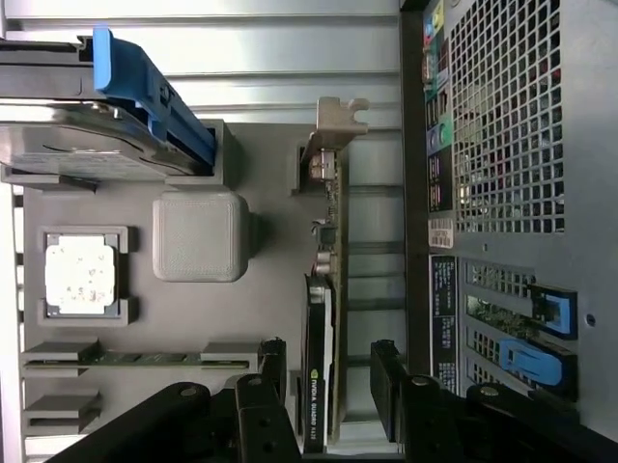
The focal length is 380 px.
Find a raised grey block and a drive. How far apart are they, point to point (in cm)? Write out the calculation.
Raised grey block: pixel (200, 236), depth ≈ 11.9 cm
Drive: pixel (98, 135), depth ≈ 12.6 cm
Offset in the image plane ≈ 5.0 cm
Depth offset = 12.6 − 11.9 = 0.7 cm
Total distance = √(offset in the image plane² + depth offset²) = √(5.0² + 0.7²) = 5.0 cm
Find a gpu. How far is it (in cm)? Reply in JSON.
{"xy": [323, 290], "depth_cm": 18.6}
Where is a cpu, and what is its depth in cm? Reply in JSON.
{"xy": [82, 275], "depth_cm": 24.1}
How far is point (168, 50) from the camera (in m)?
0.26
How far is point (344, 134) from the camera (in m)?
0.14
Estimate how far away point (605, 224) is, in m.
0.11
